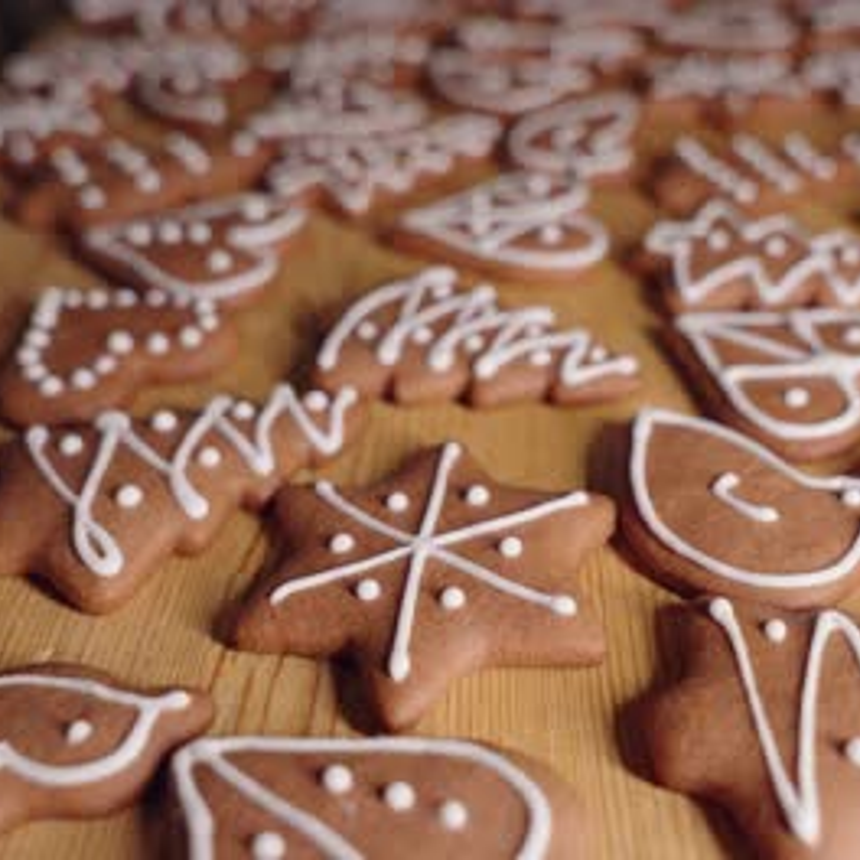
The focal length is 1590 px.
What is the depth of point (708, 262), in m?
0.39
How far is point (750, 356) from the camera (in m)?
0.35
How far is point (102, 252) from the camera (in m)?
0.39
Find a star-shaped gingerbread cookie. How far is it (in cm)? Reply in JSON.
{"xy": [428, 578], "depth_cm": 29.2}
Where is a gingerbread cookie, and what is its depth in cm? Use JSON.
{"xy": [141, 490], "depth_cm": 30.8}
